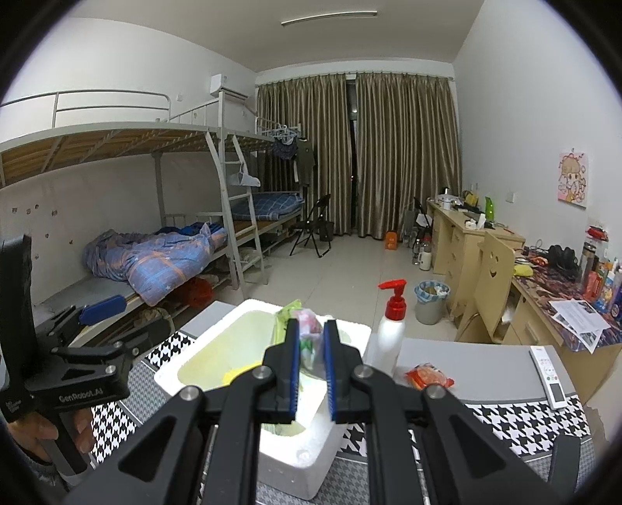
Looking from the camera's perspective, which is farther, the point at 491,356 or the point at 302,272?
the point at 302,272

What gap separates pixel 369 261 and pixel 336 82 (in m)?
2.90

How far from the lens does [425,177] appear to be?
315.4cm

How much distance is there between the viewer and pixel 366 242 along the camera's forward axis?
352.4 cm

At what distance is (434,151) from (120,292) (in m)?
4.03

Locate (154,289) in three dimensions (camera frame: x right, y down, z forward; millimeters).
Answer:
(-908, 146, 1158)

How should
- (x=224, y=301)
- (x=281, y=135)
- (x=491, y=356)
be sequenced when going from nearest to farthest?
(x=491, y=356) → (x=224, y=301) → (x=281, y=135)

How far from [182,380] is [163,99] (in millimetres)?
3042

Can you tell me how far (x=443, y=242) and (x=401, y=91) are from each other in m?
2.46

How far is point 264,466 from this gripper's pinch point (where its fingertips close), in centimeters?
13.9

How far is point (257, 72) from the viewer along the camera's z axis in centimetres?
324.6

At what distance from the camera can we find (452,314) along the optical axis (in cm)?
163.9

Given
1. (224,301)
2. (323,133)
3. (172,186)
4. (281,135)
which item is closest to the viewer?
(224,301)

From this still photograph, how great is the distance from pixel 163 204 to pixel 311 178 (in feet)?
7.61

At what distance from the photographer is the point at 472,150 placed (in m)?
2.34

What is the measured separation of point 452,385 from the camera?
32.9 centimetres

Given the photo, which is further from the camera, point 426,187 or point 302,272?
point 426,187

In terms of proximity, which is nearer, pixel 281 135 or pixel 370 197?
pixel 281 135

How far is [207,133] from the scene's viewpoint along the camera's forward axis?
5.075ft

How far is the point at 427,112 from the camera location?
274.0cm

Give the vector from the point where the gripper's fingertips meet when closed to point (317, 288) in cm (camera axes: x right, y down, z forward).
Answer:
(5.3, 19.1, 212.0)

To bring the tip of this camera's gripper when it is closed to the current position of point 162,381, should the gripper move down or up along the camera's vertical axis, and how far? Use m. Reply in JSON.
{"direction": "down", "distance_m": 0.076}

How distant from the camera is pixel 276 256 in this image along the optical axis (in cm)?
306.5

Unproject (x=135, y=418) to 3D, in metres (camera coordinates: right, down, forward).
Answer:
(-0.294, 0.258, 0.253)

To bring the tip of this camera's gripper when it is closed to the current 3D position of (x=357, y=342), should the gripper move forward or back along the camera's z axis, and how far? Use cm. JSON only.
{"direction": "forward", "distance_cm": 11.1}

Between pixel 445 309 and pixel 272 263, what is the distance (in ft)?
6.48

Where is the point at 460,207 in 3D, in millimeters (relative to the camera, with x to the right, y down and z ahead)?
(1699, -653, 2288)
